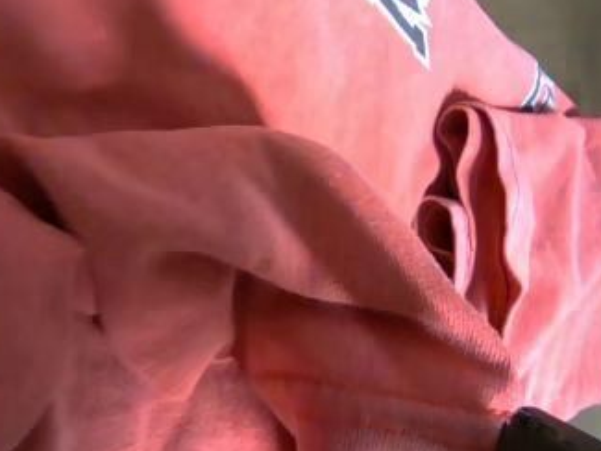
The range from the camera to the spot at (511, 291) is 22 cm.
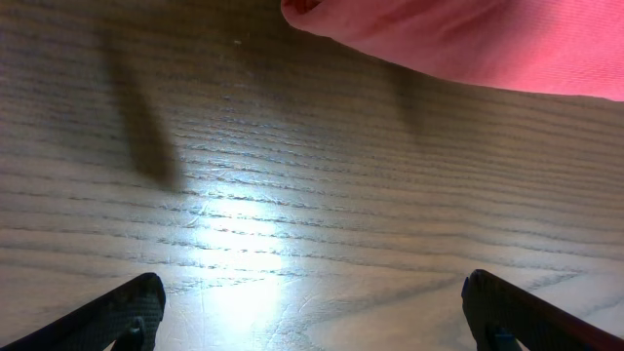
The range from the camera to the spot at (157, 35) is 10 cm.
